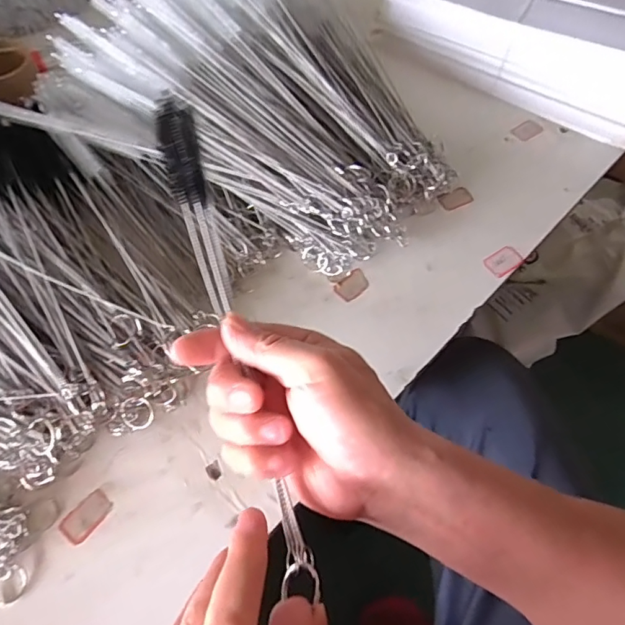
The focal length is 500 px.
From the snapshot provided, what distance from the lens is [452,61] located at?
0.606m

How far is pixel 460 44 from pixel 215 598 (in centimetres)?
62.5

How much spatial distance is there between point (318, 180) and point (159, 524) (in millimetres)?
319

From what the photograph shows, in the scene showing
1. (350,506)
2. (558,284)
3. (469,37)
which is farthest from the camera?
(558,284)

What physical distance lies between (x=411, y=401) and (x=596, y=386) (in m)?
0.950

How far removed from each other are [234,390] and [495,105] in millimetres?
521

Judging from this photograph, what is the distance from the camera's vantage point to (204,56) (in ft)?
1.557

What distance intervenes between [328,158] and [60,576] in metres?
0.402

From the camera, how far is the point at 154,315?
1.314 ft

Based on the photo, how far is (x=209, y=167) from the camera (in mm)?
469

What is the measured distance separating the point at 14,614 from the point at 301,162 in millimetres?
417

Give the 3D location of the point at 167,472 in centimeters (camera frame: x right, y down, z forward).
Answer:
(-11.3, 12.4, 38.5)

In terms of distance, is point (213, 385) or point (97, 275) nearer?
point (213, 385)

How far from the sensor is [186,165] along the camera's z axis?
31.7 cm

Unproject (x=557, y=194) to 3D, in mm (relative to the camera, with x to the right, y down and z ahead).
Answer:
(263, -127, 536)

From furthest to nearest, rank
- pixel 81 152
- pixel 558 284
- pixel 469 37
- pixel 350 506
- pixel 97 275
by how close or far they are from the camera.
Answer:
pixel 558 284 → pixel 469 37 → pixel 81 152 → pixel 97 275 → pixel 350 506

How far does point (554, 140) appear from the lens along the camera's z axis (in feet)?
1.879

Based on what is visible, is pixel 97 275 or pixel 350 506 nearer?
pixel 350 506

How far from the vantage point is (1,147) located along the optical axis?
432 millimetres

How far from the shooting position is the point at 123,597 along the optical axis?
0.345 metres

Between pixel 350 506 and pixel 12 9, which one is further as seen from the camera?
pixel 12 9

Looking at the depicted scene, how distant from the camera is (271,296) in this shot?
1.536ft

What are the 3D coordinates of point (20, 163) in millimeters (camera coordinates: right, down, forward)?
(-256, -131, 436)
